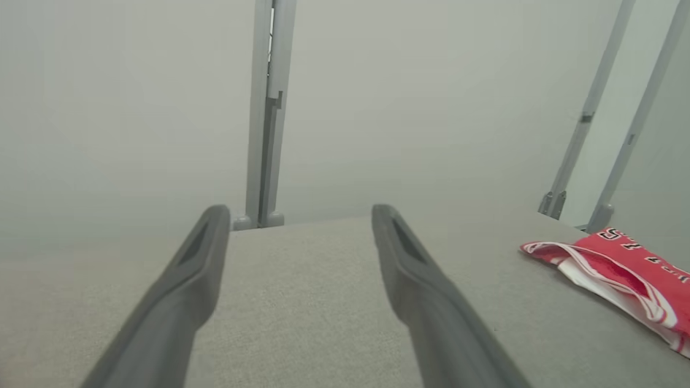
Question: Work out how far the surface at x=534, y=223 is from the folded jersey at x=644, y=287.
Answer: approx. 8.2 inches

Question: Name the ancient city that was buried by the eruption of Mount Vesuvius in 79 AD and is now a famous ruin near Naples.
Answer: The city was Pompeii.

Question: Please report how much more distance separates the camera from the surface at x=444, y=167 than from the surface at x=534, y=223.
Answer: approx. 13.2 inches

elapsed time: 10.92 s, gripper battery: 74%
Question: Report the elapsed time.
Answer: The elapsed time is 10.92 s.

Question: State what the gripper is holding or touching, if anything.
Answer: Nothing; it's empty.

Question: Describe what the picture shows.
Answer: Two grey gripper fingers reach over a plain greyish surface with pale panels and metal posts behind it, and a folded red and white garment lies at the right.

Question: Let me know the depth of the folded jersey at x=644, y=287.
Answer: approx. 15.7 inches

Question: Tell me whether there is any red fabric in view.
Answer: Yes, there is a piece of red fabric at the right side of the picture.

